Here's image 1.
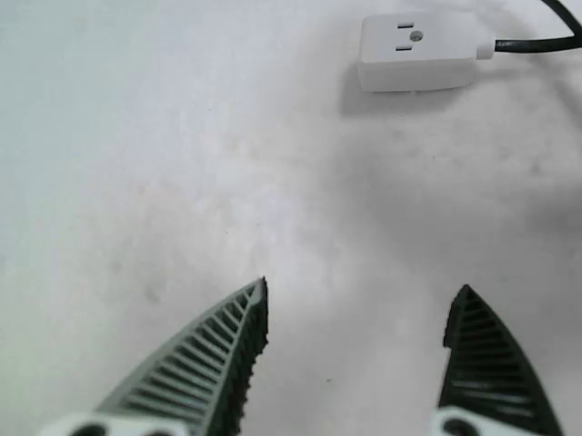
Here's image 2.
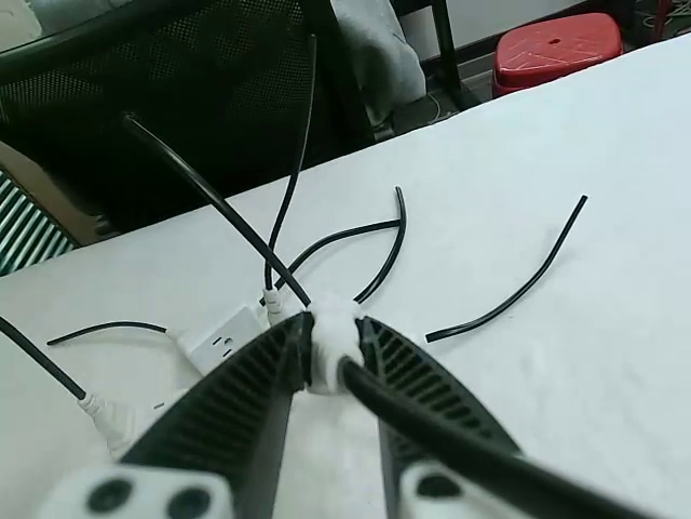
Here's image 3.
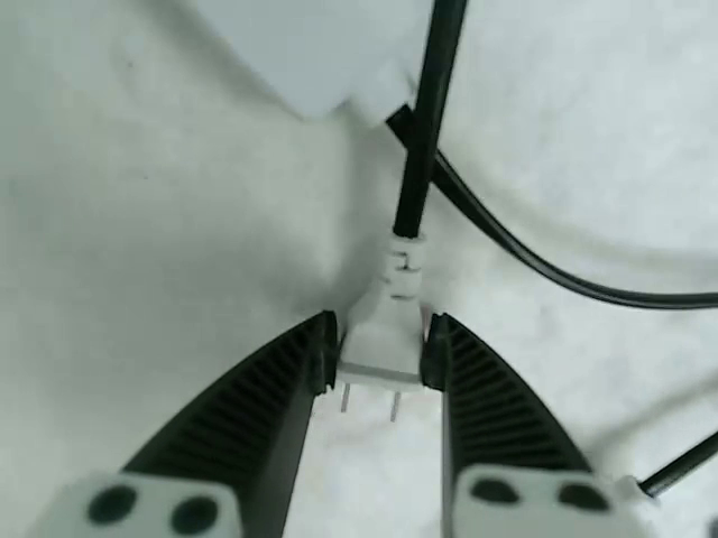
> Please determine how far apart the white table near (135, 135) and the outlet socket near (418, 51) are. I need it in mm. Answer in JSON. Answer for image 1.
{"answer_mm": 158}
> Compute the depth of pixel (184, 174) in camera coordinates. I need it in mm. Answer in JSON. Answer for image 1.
{"answer_mm": 217}
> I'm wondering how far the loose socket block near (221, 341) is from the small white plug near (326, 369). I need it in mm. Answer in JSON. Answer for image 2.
{"answer_mm": 197}
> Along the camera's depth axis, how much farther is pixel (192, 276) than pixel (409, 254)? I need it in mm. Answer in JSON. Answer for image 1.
{"answer_mm": 27}
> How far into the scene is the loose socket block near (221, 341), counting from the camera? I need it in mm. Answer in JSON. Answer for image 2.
{"answer_mm": 298}
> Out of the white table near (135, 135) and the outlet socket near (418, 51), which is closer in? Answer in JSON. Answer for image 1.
{"answer": "outlet socket"}
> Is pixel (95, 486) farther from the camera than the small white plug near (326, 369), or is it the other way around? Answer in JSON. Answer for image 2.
{"answer": "small white plug near (326, 369)"}
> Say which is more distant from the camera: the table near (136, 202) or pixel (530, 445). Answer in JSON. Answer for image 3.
{"answer": "table near (136, 202)"}
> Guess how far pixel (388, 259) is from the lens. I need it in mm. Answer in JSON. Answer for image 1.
{"answer_mm": 170}
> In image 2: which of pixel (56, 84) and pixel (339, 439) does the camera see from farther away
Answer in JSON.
{"answer": "pixel (56, 84)"}
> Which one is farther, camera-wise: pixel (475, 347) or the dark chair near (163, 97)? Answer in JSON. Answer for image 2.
{"answer": "dark chair near (163, 97)"}
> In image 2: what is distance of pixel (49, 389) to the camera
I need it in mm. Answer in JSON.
{"answer_mm": 350}
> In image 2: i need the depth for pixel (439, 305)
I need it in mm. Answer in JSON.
{"answer_mm": 296}
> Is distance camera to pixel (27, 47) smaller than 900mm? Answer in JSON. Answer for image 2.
{"answer": true}
